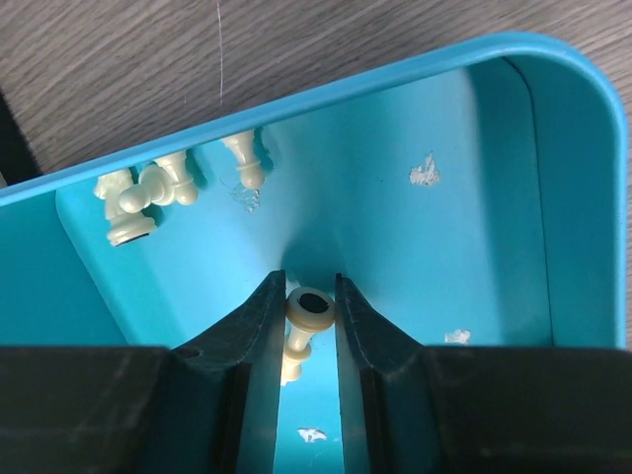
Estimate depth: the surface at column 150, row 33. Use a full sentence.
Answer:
The distance from the camera to the surface at column 150, row 33 is 0.128 m.
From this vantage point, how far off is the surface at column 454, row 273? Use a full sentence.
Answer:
Judging by eye, the surface at column 454, row 273 is 0.141 m from the camera.
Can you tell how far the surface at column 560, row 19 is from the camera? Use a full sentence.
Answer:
Along the camera's viewing axis, the surface at column 560, row 19 is 0.107 m out.
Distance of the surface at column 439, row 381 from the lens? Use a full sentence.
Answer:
The surface at column 439, row 381 lies at roughly 0.037 m from the camera.
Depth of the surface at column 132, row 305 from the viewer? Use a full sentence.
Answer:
The estimated depth of the surface at column 132, row 305 from the camera is 0.175 m.
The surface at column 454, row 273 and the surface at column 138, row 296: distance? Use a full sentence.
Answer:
The 3D distance between the surface at column 454, row 273 and the surface at column 138, row 296 comes to 0.135 m.
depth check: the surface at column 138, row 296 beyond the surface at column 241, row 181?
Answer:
Yes
